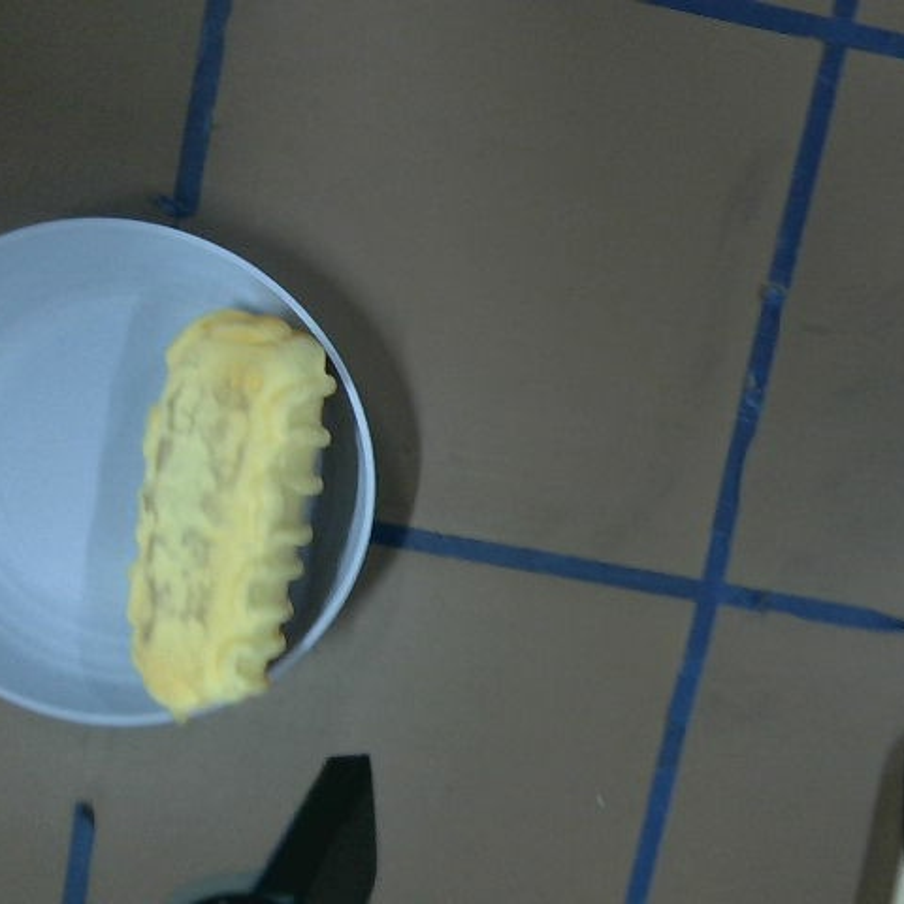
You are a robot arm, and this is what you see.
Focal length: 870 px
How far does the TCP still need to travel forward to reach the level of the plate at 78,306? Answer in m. 0.20 m
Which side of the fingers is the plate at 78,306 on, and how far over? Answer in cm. 21 cm left
